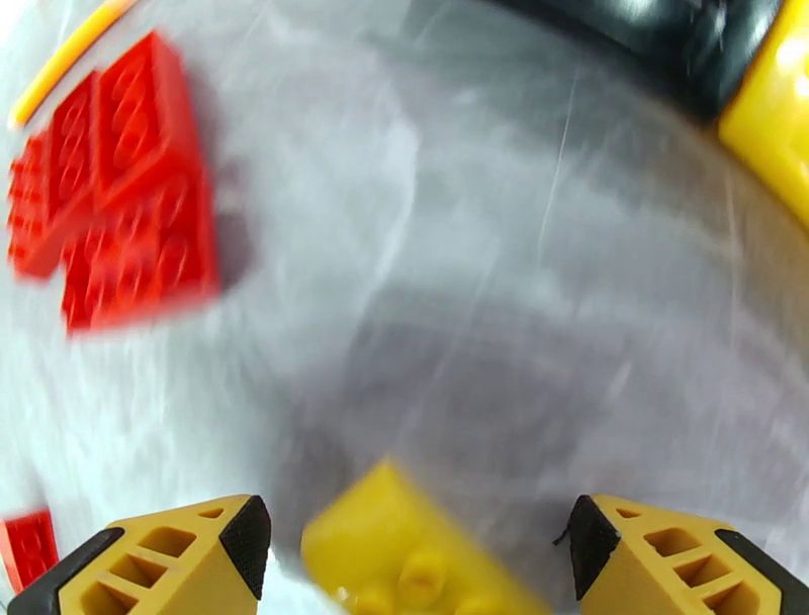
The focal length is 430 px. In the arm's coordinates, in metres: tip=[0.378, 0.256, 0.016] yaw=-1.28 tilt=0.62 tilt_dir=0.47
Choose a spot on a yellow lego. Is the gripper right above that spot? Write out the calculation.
Yellow lego: pixel (383, 551)
Where the gripper would land: (424, 522)
Error right in the picture: about -0.007 m
Error up in the picture: about -0.002 m
Picture right, in the arm's axes = (cos(yaw), sin(yaw)) = (cos(-1.28), sin(-1.28)) = (0.287, -0.958)
Picture up, in the arm's axes = (-sin(yaw), cos(yaw)) = (0.958, 0.287)
Move = error right * picture right + error up * picture up = -0.007 * (0.287, -0.958) + (-0.002) * (0.958, 0.287) = (-0.004, 0.006) m
Target = tip + move = (0.378, 0.256) + (-0.004, 0.006) = (0.374, 0.262) m
Distance to move = sqrt((-0.004)^2 + 0.006^2) = 0.007 m
Lined up (within 0.02 m)? 0.007 < 0.02, so yes
